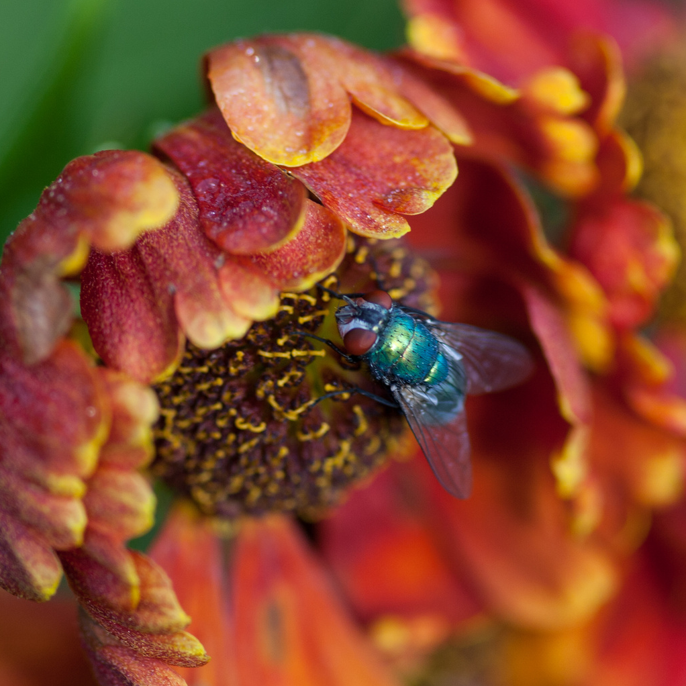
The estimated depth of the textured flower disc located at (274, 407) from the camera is 8.1 centimetres.
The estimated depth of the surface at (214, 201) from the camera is 7.3 centimetres.
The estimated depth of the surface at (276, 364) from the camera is 8.0 centimetres.
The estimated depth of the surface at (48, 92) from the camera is 8.3 centimetres.
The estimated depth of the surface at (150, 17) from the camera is 11.0 centimetres.
